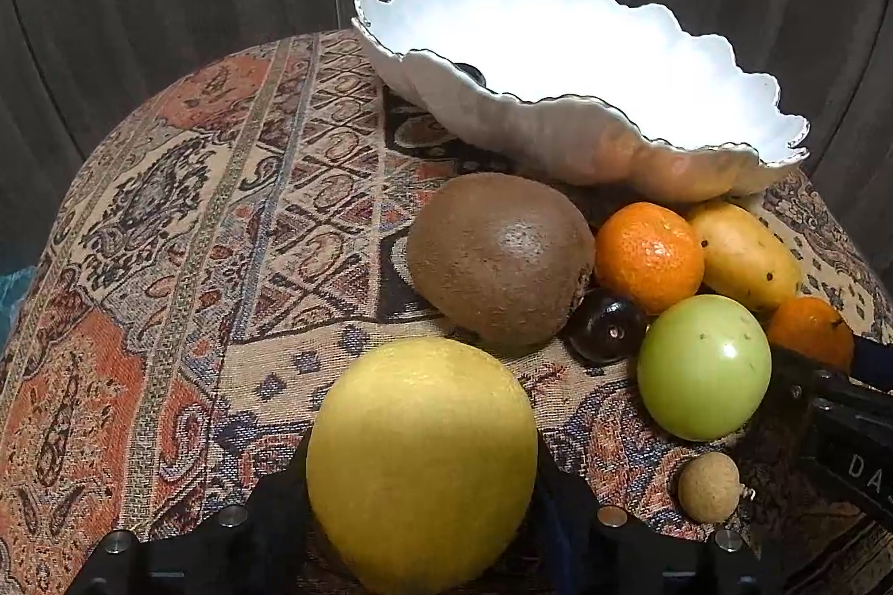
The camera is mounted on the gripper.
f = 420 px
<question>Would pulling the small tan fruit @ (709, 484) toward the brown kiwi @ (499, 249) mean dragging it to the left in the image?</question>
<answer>Yes.</answer>
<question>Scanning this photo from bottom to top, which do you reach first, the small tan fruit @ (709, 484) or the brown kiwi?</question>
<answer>The small tan fruit.</answer>
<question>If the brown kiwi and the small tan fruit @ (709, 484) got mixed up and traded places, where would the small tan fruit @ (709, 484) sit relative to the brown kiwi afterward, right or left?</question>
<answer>Left.</answer>
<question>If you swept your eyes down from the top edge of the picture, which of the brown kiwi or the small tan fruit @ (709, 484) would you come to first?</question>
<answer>The brown kiwi.</answer>
